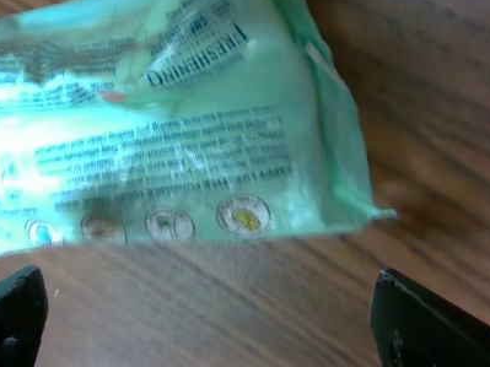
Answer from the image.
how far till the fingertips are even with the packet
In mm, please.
Approx. 10 mm
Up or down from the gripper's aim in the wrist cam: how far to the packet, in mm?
41 mm up
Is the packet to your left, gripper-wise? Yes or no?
Yes
